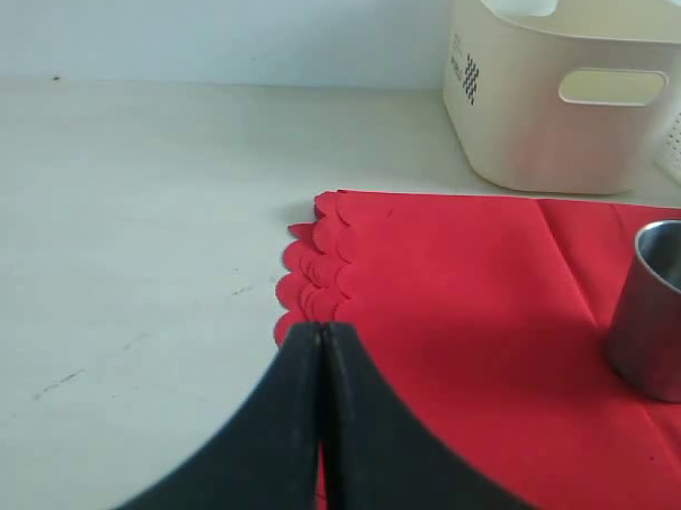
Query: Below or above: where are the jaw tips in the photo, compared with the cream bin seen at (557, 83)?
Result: The jaw tips appear below the cream bin seen at (557, 83) in the photo.
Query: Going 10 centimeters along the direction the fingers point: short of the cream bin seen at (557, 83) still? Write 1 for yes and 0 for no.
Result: 1
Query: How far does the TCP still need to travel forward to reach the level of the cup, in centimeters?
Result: That'd be 14.6 centimeters.
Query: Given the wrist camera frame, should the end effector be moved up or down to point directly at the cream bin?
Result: Move up in the image.
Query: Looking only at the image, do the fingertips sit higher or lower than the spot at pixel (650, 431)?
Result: In the image, the fingertips appear higher than the spot at pixel (650, 431).
